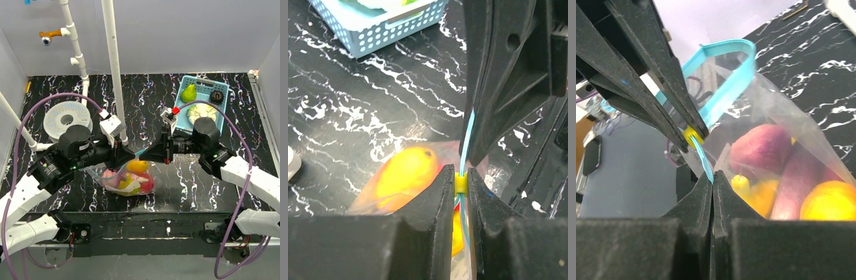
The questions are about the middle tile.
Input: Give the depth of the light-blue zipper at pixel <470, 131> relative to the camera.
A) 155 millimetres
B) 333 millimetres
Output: A
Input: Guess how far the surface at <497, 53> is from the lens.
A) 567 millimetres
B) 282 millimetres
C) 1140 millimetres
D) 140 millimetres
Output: D
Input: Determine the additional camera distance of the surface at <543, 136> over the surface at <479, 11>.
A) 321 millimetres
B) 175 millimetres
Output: A
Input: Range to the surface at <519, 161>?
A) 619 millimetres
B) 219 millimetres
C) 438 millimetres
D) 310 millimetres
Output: C
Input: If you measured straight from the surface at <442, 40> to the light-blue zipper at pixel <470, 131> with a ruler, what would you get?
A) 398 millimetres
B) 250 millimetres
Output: A
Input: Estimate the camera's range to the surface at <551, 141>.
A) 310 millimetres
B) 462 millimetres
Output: B
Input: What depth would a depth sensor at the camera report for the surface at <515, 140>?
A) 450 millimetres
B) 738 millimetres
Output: A
